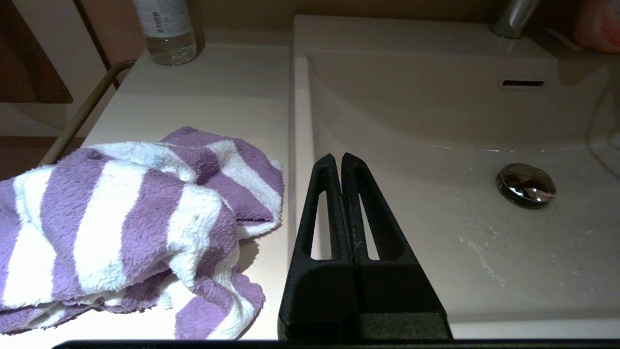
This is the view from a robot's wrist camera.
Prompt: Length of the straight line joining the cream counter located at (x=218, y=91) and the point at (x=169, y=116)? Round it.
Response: The distance is about 7 centimetres.

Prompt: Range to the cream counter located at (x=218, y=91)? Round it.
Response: 40 centimetres, roughly.

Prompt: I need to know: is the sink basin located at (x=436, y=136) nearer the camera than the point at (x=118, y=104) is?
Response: no

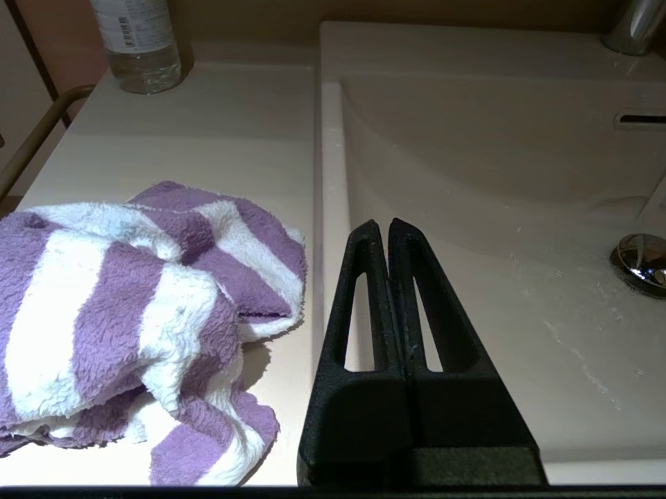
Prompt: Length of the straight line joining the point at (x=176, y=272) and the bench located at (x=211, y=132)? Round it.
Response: The distance is about 24 centimetres.

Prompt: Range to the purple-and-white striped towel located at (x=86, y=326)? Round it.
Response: 18 centimetres, roughly.

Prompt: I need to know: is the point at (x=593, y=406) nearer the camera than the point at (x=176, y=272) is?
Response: no

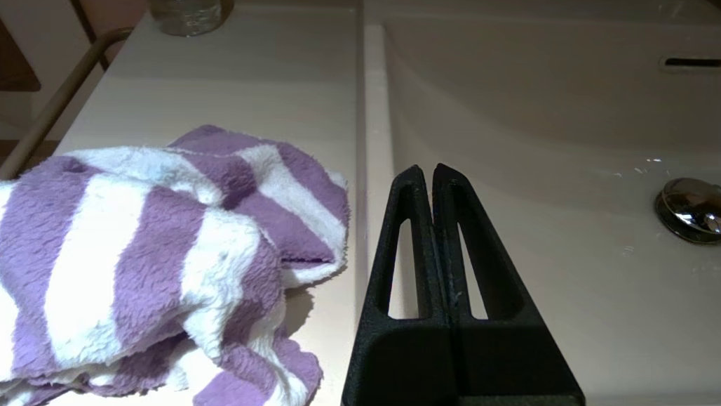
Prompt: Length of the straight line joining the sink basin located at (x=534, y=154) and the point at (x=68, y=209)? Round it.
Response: The distance is about 36 centimetres.

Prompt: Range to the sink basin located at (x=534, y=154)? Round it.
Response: 41 centimetres, roughly.

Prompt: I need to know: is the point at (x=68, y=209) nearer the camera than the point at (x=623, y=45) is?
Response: yes

